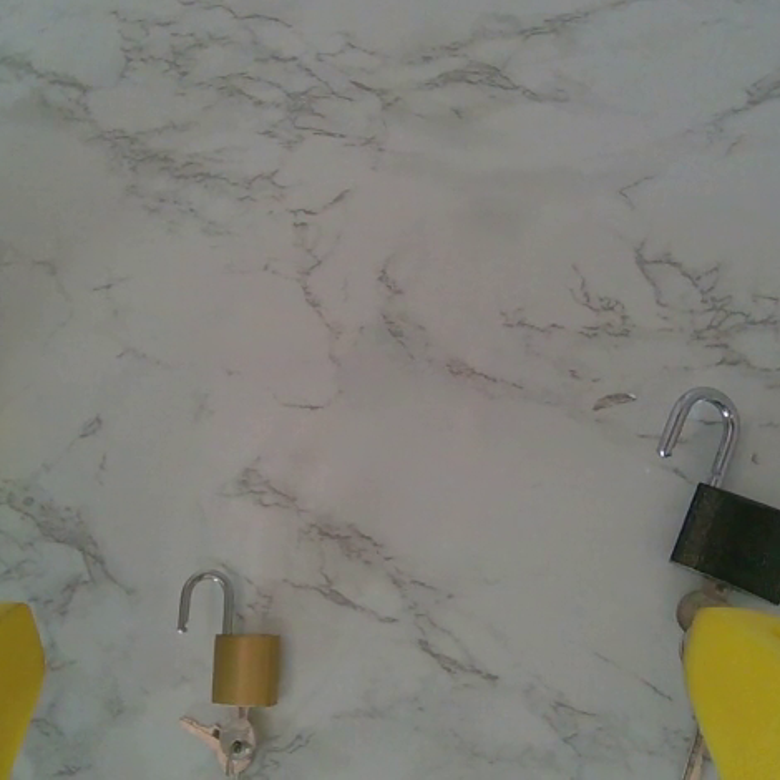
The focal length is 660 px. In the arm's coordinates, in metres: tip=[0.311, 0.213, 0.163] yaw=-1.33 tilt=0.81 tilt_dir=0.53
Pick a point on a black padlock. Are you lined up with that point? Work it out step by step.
Black padlock: at (736, 540)
Going straight down, the gripper lands at: (486, 628)
Offset right in the image ≈ 0.081 m
Offset up in the image ≈ 0.027 m
Image right, in the arm's axes = (cos(yaw), sin(yaw)) = (cos(-1.33), sin(-1.33)) = (0.238, -0.971)
Image up, in the arm's axes = (-sin(yaw), cos(yaw)) = (0.971, 0.238)
Move = offset right * image right + offset up * image up = 0.081 * (0.238, -0.971) + 0.027 * (0.971, 0.238) = (0.045, -0.072) m
New position = tip + move = (0.311, 0.213) + (0.045, -0.072) = (0.356, 0.141) m
Distance to move = sqrt(0.045^2 + (-0.072)^2) = 0.085 m
Lined up (within 0.02 m)? 0.085 >= 0.02, so no
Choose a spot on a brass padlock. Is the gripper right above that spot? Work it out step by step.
Brass padlock: at (246, 679)
Going straight down, the gripper lands at: (486, 628)
Offset right in the image ≈ -0.086 m
Offset up in the image ≈ -0.018 m
Image right, in the arm's axes = (cos(yaw), sin(yaw)) = (cos(-1.33), sin(-1.33)) = (0.238, -0.971)
Image up, in the arm's axes = (-sin(yaw), cos(yaw)) = (0.971, 0.238)
Move = offset right * image right + offset up * image up = -0.086 * (0.238, -0.971) + (-0.018) * (0.971, 0.238) = (-0.038, 0.079) m
New position = tip + move = (0.311, 0.213) + (-0.038, 0.079) = (0.273, 0.292) m
Distance to move = sqrt((-0.038)^2 + 0.079^2) = 0.088 m
Lined up (within 0.02 m)? 0.088 >= 0.02, so no
